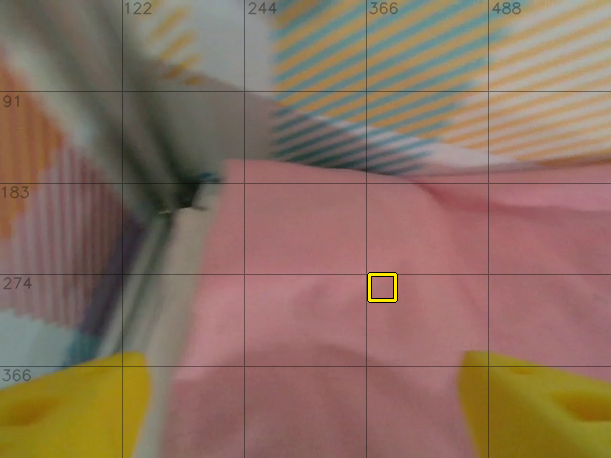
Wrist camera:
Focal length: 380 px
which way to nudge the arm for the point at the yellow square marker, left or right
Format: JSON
{"result": "right"}

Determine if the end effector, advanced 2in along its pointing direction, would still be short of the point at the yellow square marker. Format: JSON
{"result": true}

